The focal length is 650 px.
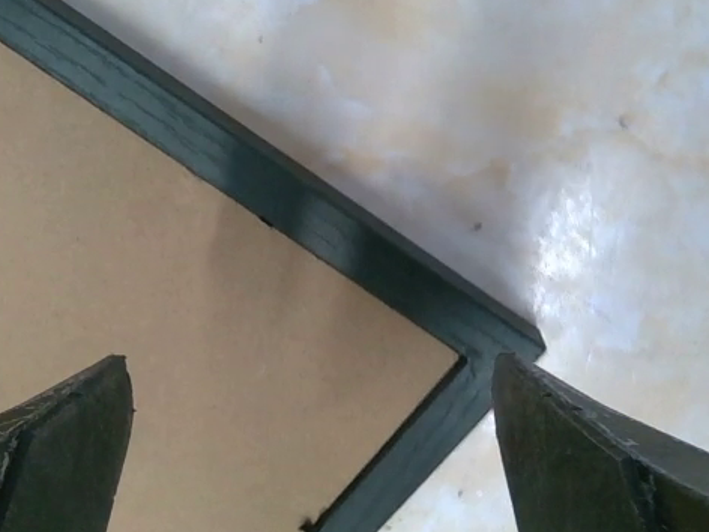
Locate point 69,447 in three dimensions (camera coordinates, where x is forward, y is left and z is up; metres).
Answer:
(0.108, 0.049, -0.031)

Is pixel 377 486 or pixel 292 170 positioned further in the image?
pixel 377 486

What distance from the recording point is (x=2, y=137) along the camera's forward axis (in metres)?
0.19

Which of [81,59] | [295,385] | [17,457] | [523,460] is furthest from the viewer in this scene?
[295,385]

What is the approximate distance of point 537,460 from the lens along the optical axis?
0.386 ft

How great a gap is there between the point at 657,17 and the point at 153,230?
0.486 ft

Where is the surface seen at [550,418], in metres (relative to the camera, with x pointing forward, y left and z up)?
(0.112, -0.033, -0.026)

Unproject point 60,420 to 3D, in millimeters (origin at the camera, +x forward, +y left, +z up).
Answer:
(104, 48, -25)

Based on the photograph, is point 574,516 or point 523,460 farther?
point 523,460

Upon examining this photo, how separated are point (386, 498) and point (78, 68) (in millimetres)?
157

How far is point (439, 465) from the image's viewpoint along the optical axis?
0.699ft

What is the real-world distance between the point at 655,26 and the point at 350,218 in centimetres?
9.2

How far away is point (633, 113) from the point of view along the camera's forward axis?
0.569 ft

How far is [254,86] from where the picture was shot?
0.592ft

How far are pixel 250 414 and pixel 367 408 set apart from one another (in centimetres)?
3.7

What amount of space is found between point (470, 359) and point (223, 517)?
0.334 ft

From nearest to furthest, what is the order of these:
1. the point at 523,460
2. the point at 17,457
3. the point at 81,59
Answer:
the point at 17,457, the point at 523,460, the point at 81,59

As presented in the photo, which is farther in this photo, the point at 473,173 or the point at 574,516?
the point at 473,173

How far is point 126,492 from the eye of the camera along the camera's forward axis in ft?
0.72

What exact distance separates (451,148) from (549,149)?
0.03 meters

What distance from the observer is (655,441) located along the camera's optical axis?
0.316ft

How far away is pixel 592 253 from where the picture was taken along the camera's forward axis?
186mm

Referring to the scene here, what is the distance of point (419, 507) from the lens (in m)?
0.22
